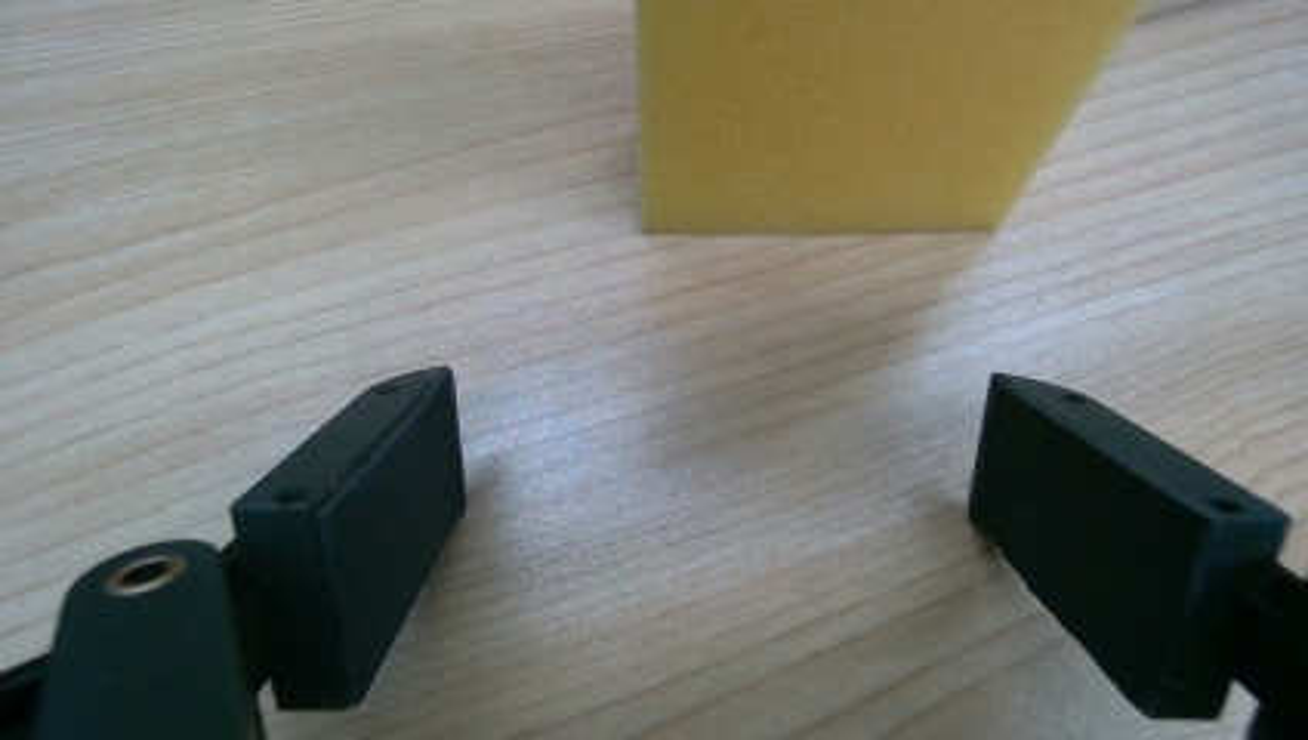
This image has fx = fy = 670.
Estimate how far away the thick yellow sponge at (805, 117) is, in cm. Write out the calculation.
Real size ≈ 6.8 cm
Edges: (643, 117), (1065, 117)
Size in pixels = 1065 - 643 = 422 px
Distance = focal length * real size / size in pixels = 670 * 6.8 / 422 = 10.8 cm
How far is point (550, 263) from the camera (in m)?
0.125
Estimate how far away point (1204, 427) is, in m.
0.112
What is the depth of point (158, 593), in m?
0.054
